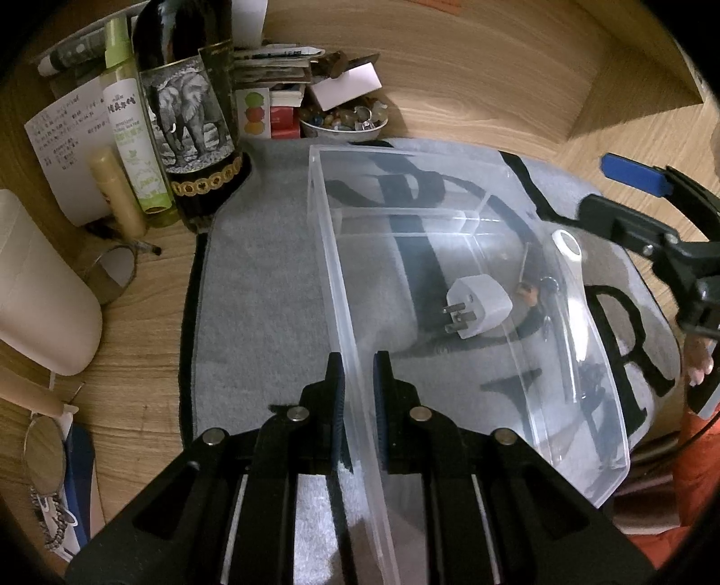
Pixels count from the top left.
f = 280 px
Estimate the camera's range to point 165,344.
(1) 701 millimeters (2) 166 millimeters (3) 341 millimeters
(2) 166 millimeters
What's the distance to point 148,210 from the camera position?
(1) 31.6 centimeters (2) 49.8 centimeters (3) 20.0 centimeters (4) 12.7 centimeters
(3) 20.0 centimeters
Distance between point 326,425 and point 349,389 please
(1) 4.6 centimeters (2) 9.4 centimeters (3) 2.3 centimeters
(3) 2.3 centimeters
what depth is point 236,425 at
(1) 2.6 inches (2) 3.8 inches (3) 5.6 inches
(3) 5.6 inches
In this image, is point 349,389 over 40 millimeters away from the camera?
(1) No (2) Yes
(2) Yes
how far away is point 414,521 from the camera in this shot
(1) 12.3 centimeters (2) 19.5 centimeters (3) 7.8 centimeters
(1) 12.3 centimeters
